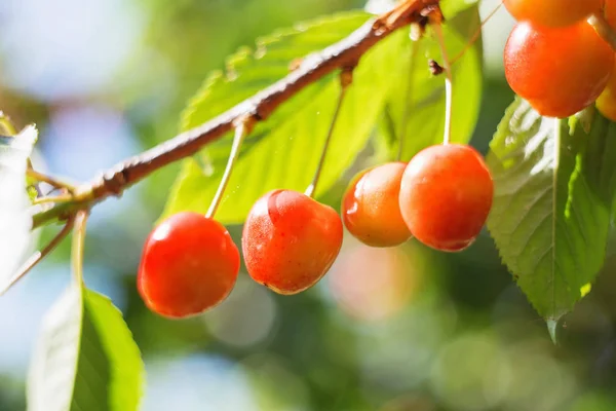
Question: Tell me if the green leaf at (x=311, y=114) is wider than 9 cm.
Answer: Nope

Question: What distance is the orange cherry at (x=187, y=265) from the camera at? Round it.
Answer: Roughly 23 cm

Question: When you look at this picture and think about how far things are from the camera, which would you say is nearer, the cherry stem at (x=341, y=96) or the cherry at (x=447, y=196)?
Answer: The cherry

